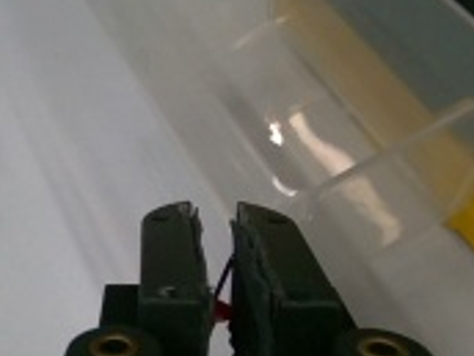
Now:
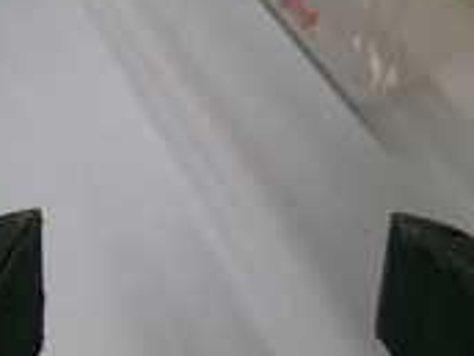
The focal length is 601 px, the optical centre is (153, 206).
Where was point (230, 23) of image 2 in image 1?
[176, 192]
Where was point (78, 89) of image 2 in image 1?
[34, 261]
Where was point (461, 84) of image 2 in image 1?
[388, 261]
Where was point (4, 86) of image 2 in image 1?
out of view
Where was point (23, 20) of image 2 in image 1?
out of view
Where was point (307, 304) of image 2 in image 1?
out of view
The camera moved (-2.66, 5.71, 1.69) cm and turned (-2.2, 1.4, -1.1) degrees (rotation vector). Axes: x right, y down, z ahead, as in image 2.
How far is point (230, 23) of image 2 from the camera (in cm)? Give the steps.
Same point in image 1: (176, 192)
Lens distortion: small
Without the rotation = (176, 192) rotated by (2.2, -1.4, 1.1) degrees = (162, 169)
Disparity in y = 169 − 23 = 146 px
Pixels from centre = 169 − 206 = -37 px
Depth = (focal length × move down − pixels from centre × move ahead) / disparity = (601 × 5.71 − (-37) × 1.69) / 146 = (3431.71 − (-62.53)) / 146 = 3494.24 / 146 = 23.9 cm
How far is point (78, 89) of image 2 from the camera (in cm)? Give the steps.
Same point in image 1: (34, 261)
Lens distortion: small
Without the rotation = (34, 261) rotated by (2.2, -1.4, 1.1) degrees = (18, 236)
Disparity in y = 236 − 89 = 147 px
Pixels from centre = 236 − 206 = 30 px
Depth = (focal length × move down − pixels from centre × move ahead) / disparity = (601 × 5.71 − 30 × 1.69) / 147 = (3431.71 − 50.7) / 147 = 3381.01 / 147 = 23.0 cm
